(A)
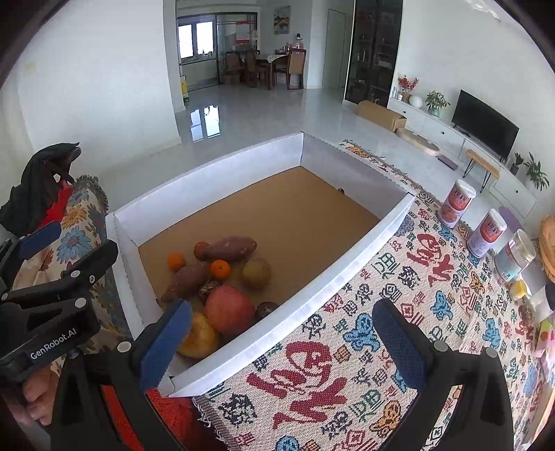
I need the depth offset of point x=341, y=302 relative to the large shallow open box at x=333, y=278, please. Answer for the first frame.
8.4 cm.

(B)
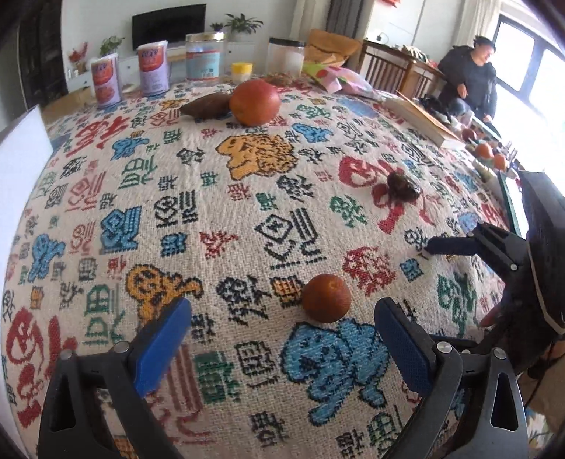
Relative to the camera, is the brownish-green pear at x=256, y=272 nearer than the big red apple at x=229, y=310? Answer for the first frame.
No.

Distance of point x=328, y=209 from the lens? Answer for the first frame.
44.6 cm.

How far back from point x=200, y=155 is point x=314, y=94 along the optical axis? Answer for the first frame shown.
160.7 cm.

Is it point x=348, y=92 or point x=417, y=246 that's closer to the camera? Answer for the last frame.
Point x=417, y=246.

